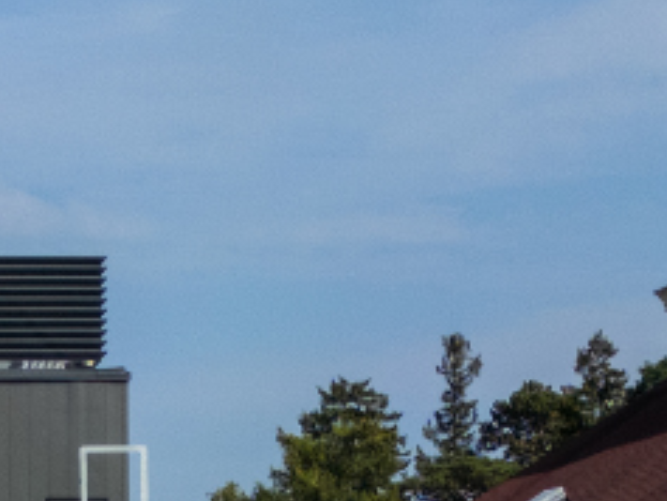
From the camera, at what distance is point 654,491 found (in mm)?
35026

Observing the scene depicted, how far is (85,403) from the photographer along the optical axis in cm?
3797

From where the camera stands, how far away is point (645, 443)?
133 feet

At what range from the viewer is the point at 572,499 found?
126ft
